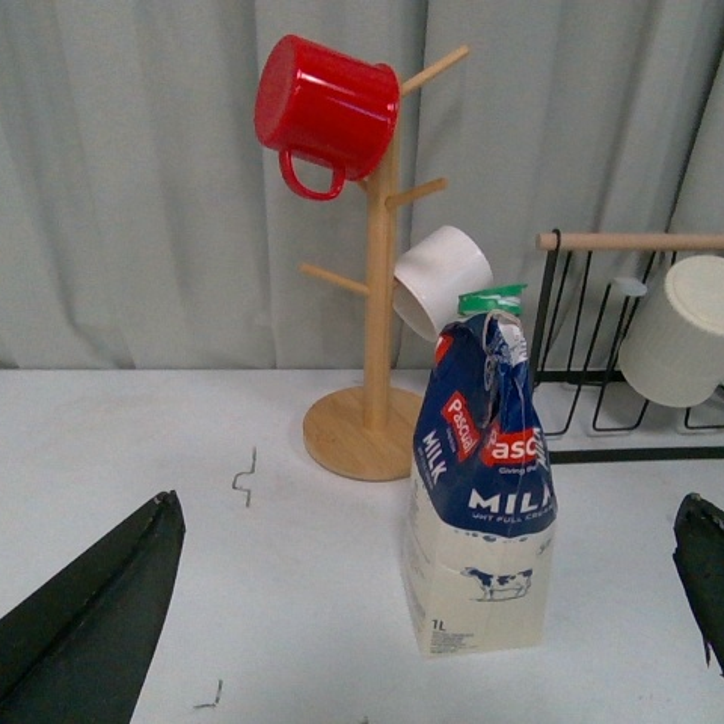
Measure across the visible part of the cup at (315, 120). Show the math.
Real size ≈ 8.7 cm
Endpoints: (257, 102), (388, 144)
Apparent size = √((388 − 257)² + (144 − 102)²) = 138 px
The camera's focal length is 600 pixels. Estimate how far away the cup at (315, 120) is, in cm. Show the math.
Depth = focal length × real size / apparent size = 600 × 8.7 / 138 = 37.8 cm
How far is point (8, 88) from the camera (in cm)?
44.8
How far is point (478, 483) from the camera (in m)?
0.278
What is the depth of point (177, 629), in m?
0.372
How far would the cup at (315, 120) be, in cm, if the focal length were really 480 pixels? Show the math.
Depth = focal length × real size / apparent size = 480 × 8.7 / 138 = 30.3 cm
